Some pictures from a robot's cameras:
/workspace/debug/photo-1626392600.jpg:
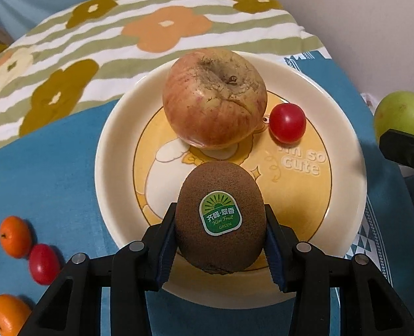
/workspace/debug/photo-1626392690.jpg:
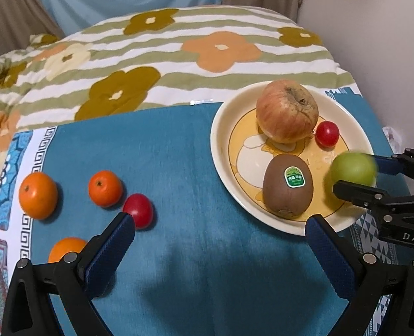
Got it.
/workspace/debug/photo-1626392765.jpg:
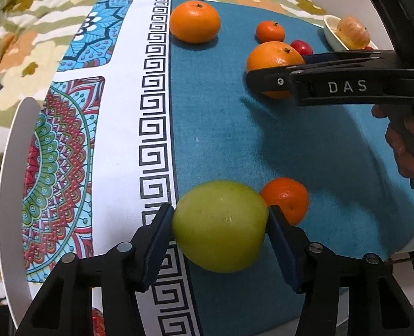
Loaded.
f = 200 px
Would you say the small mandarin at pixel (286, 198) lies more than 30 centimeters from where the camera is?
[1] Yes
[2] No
[2]
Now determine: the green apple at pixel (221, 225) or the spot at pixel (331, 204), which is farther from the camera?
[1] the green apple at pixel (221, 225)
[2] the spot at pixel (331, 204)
[2]
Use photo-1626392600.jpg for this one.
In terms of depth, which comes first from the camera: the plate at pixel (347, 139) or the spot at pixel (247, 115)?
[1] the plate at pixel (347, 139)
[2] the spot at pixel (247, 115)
[2]
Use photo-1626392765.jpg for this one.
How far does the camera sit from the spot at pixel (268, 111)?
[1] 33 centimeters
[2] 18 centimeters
[2]
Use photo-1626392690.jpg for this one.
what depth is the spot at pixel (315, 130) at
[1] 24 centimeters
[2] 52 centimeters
[1]
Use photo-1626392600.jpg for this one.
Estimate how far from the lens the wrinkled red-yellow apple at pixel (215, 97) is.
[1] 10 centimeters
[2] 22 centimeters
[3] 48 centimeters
[1]
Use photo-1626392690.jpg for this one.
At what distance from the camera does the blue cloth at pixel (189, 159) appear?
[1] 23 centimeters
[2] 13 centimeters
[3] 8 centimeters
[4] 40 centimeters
[1]
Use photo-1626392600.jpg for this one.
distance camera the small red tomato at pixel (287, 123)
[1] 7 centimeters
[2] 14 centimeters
[2]
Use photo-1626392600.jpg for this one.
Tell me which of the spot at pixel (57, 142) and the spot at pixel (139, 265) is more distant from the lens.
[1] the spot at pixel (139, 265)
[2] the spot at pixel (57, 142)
[2]
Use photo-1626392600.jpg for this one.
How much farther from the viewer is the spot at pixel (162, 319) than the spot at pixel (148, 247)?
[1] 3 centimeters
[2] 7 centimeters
[1]
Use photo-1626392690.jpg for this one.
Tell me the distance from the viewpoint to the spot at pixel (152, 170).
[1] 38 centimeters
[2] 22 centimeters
[2]
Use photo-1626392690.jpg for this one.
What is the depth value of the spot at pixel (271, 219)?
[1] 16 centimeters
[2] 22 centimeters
[1]
